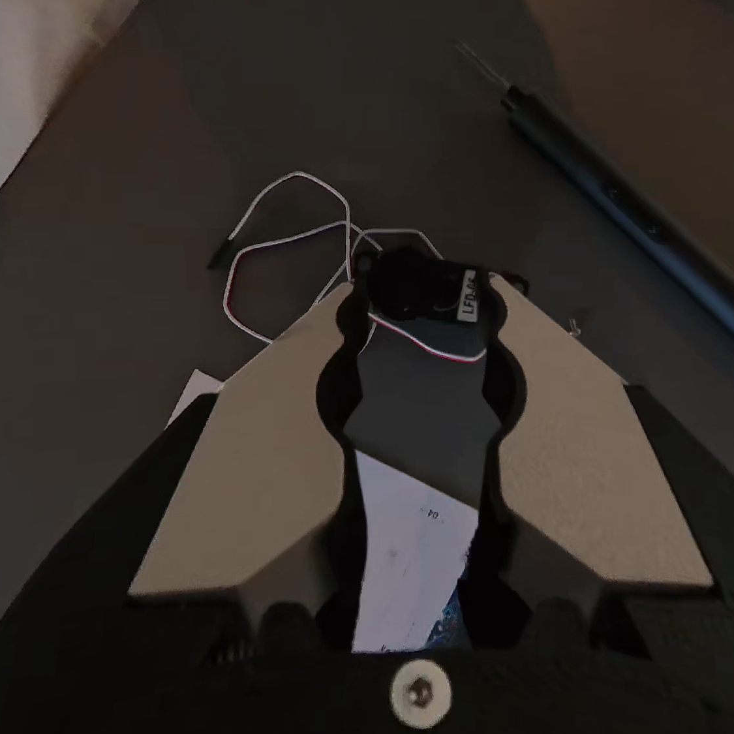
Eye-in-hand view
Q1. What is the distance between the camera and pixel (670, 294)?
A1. 7.2 in

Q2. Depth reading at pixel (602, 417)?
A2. 3.3 in

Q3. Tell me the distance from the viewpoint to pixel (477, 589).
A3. 7.7 in

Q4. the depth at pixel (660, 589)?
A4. 2.4 in

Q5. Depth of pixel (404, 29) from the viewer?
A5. 7.7 in

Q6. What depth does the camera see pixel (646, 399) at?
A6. 3.4 in

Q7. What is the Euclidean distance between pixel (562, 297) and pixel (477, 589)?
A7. 4.4 in

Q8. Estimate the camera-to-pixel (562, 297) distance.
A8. 7.5 in

